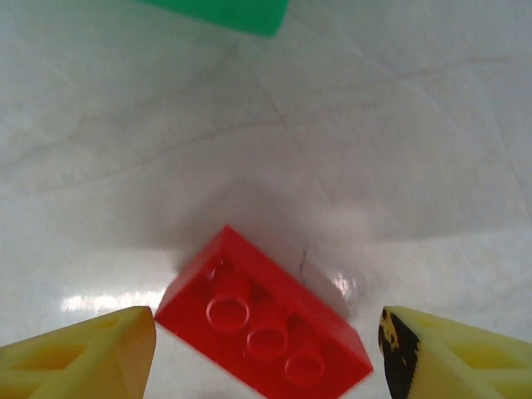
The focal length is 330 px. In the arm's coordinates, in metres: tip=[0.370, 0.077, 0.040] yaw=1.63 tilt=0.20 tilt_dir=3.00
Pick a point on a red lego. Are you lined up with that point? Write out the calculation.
Red lego: pixel (233, 303)
Going straight down, the gripper lands at: (266, 315)
Gap right in the picture ≈ -0.009 m
Gap up in the picture ≈ 0.004 m
Picture right, in the arm's axes = (cos(yaw), sin(yaw)) = (cos(1.63), sin(1.63)) = (-0.059, 0.998)
Picture up, in the arm's axes = (-sin(yaw), cos(yaw)) = (-0.998, -0.059)
Move = gap right × picture right + gap up × picture up = -0.009 × (-0.059, 0.998) + 0.004 × (-0.998, -0.059) = (-0.003, -0.009) m
Target = tip + move = (0.370, 0.077) + (-0.003, -0.009) = (0.367, 0.068) m
Distance to move = √((-0.003)² + (-0.009)²) = 0.009 m
Lined up (within 0.02 m)? 0.009 < 0.02, so yes
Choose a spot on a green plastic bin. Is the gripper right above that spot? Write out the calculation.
Green plastic bin: pixel (259, 17)
Going straight down, the gripper lands at: (266, 315)
Gap right in the picture ≈ 0.000 m
Gap up in the picture ≈ 0.077 m
Picture right, in the arm's axes = (cos(yaw), sin(yaw)) = (cos(1.63), sin(1.63)) = (-0.059, 0.998)
Picture up, in the arm's axes = (-sin(yaw), cos(yaw)) = (-0.998, -0.059)
Move = gap right × picture right + gap up × picture up = 0.000 × (-0.059, 0.998) + 0.077 × (-0.998, -0.059) = (-0.077, -0.005) m
Target = tip + move = (0.370, 0.077) + (-0.077, -0.005) = (0.293, 0.072) m
Distance to move = √((-0.077)² + (-0.005)²) = 0.077 m
Lined up (within 0.02 m)? 0.077 ≥ 0.02, so no
